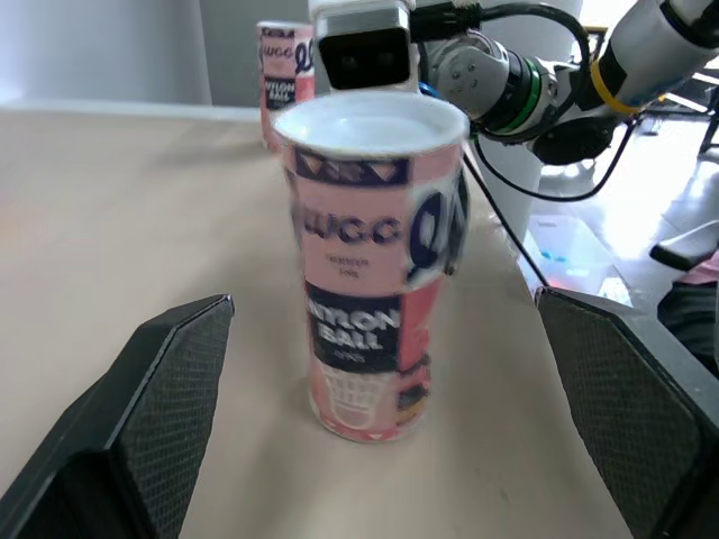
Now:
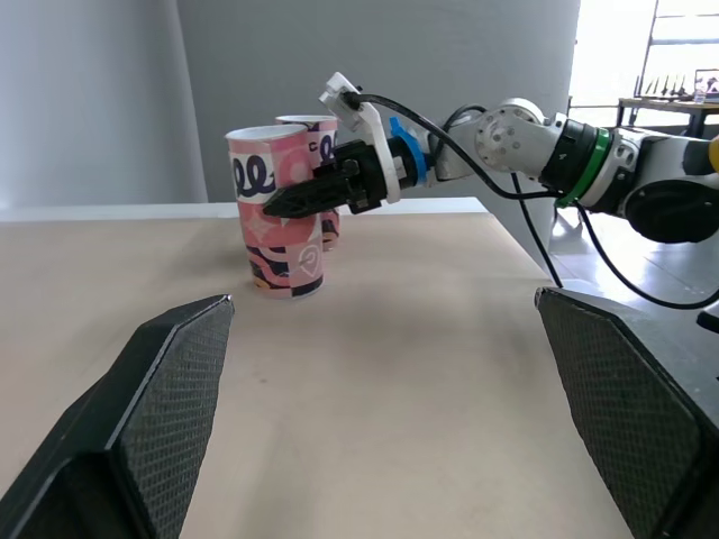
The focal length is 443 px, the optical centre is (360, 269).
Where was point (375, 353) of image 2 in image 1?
hidden
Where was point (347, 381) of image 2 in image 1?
[291, 246]
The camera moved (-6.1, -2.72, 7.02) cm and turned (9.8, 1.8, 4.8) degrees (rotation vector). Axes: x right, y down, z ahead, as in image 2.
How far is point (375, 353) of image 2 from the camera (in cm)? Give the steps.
Same point in image 1: hidden, so can't triangulate
Depth by eye ≈ 33.1 cm
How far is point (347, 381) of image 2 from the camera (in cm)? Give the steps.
Same point in image 1: (291, 246)
Lens distortion: small
Without the rotation = (291, 246) rotated by (-9.8, -1.8, -4.8) degrees = (278, 329)
Disparity in x = 278 - 347 = -69 px
Pixels from centre = 278 - 360 = -82 px
Depth = (focal length · move right - pixels from centre · move ahead) / disparity = (443 · (-6.1) - (-82) · 7.02) / (-69) = (-2702.3 - (-575.64)) / (-69) = -2126.66 / (-69) = 30.8 cm
